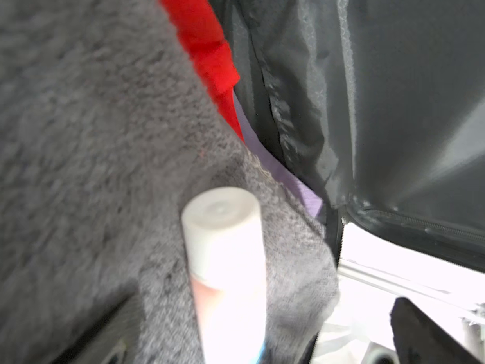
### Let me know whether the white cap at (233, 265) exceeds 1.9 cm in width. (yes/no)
yes

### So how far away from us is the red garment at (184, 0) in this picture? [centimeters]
Depth: 9 cm.

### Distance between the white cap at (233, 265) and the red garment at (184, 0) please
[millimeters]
Close to 90 mm.

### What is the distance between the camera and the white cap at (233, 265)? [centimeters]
Around 10 cm.

